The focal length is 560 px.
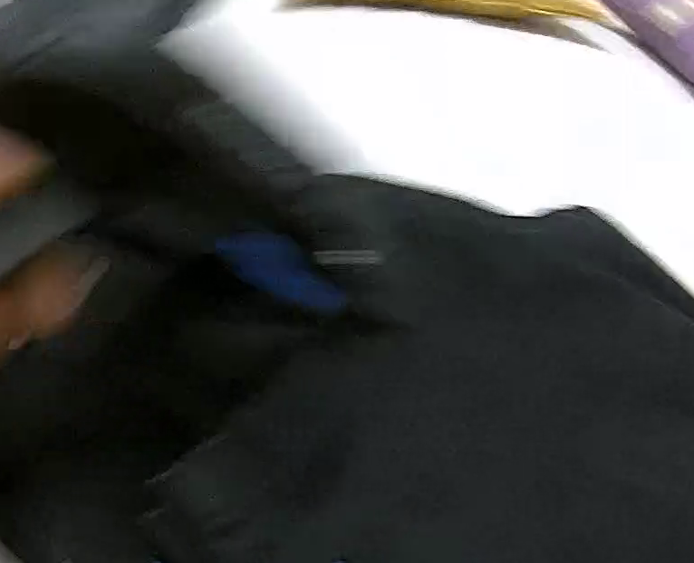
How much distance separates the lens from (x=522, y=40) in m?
0.65

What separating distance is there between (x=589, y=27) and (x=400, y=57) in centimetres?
46.1

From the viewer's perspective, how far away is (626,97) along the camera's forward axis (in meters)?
0.54

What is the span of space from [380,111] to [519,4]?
372 mm

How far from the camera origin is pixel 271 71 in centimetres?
50.2

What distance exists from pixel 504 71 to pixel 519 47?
12.0 cm

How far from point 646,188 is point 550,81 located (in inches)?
8.02

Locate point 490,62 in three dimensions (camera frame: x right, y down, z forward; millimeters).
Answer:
(160, -242, 560)

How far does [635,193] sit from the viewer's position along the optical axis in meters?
0.38

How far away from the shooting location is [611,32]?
791 millimetres

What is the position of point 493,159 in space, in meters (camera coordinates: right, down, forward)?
(0.105, -0.090, 0.386)

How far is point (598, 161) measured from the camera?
40.5cm

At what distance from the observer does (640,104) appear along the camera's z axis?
0.53 metres

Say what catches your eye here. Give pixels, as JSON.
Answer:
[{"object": "pants", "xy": [561, 433]}]

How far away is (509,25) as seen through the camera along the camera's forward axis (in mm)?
691
